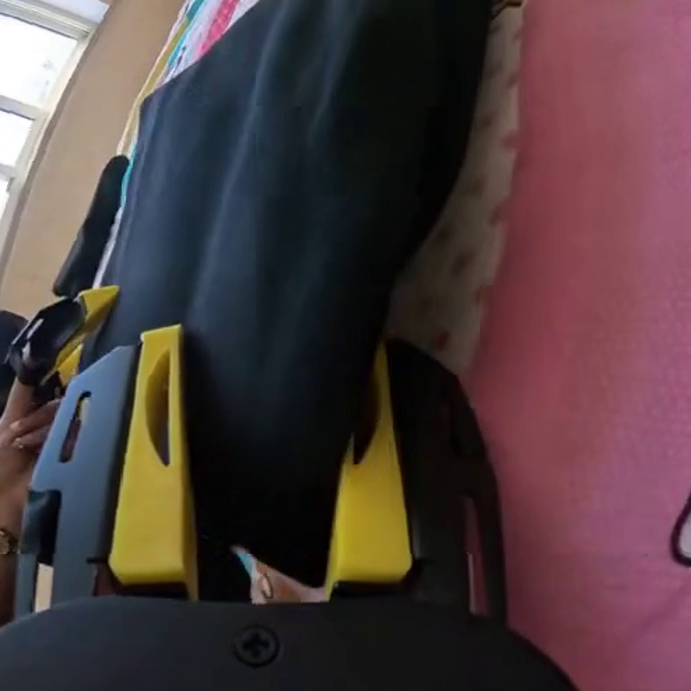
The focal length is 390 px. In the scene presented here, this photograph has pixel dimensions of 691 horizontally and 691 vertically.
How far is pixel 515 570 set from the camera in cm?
9.5

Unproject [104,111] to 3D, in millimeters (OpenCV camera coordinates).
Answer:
(-1048, -1096, 1356)

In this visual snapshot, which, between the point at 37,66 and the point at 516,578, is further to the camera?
the point at 37,66

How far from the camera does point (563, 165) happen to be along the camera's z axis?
0.11 meters

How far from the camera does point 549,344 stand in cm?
10.7

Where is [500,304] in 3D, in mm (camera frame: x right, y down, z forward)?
(49, -13, 120)

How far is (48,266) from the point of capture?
133.7 centimetres

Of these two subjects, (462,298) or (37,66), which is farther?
(37,66)

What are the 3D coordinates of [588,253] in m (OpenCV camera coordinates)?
(0.073, -0.026, 0.104)

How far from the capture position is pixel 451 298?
13.2 cm

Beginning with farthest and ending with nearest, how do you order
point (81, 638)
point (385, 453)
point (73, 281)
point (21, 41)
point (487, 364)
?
point (21, 41), point (73, 281), point (487, 364), point (385, 453), point (81, 638)

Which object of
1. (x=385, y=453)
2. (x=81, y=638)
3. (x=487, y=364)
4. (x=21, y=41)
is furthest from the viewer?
(x=21, y=41)

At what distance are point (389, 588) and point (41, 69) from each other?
241.5 cm

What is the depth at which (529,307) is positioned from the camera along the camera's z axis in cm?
11.4

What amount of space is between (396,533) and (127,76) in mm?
2114

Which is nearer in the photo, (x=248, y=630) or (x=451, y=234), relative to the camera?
(x=248, y=630)

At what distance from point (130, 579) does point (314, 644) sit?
0.108ft

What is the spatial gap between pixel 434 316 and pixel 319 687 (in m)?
0.11

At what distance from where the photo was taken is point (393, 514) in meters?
0.07

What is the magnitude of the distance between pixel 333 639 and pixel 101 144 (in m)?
1.96

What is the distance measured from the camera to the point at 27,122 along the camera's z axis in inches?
50.61

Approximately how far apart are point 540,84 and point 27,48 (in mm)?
2428

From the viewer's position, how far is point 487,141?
0.13 metres
